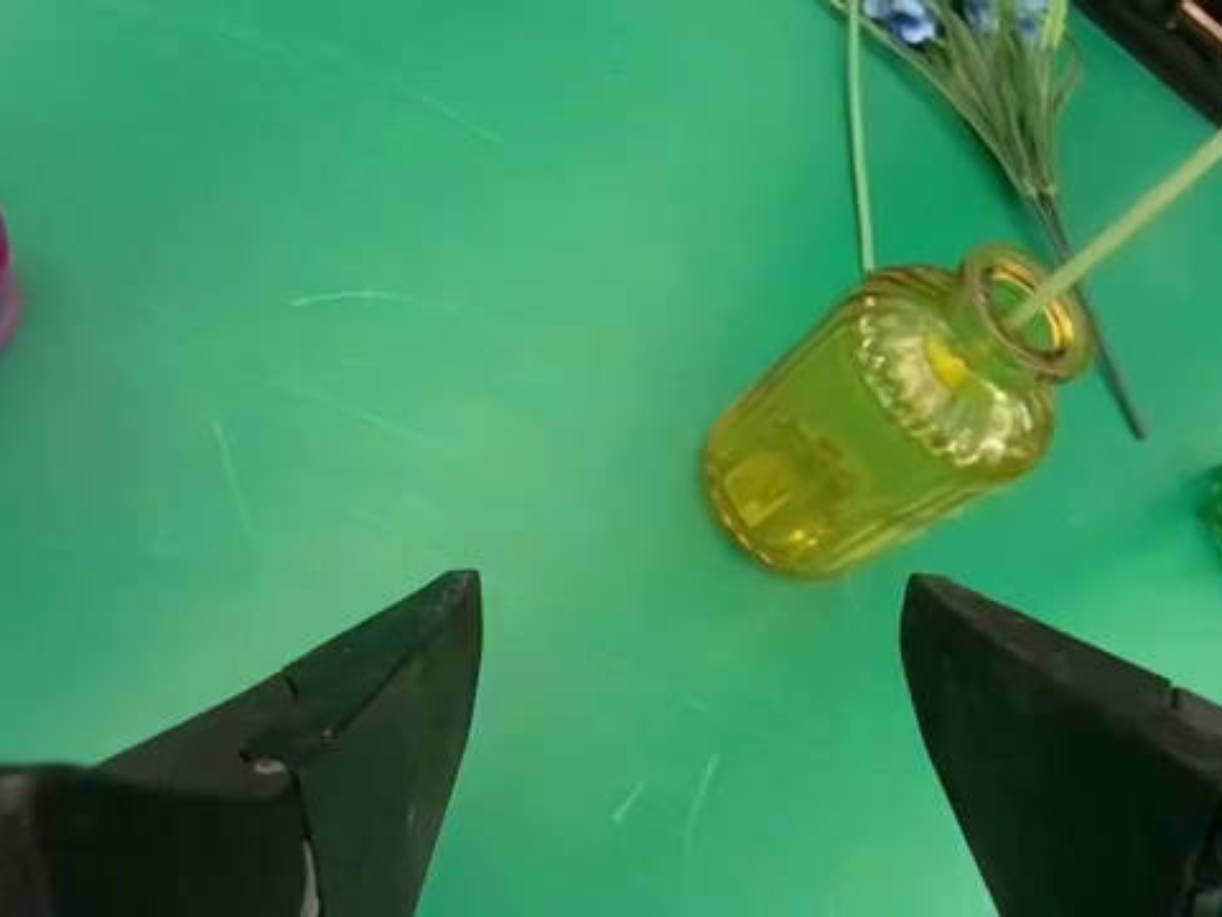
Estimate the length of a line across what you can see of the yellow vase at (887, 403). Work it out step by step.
True size ≈ 5.4 cm
Opposite edges: (815, 329), (978, 497)
Apparent size = √((978 − 815)² + (497 − 329)²) = 234 px
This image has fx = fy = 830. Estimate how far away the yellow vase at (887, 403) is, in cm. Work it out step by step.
Depth = focal length × true size ÷ apparent size = 830 × 5.4 ÷ 234 = 19.2 cm
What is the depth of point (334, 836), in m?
0.066
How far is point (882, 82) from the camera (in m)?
0.392
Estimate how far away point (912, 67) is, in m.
0.409
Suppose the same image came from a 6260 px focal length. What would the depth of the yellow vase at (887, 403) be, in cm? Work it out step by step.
Depth = focal length × true size ÷ apparent size = 6260 × 5.4 ÷ 234 = 144.5 cm
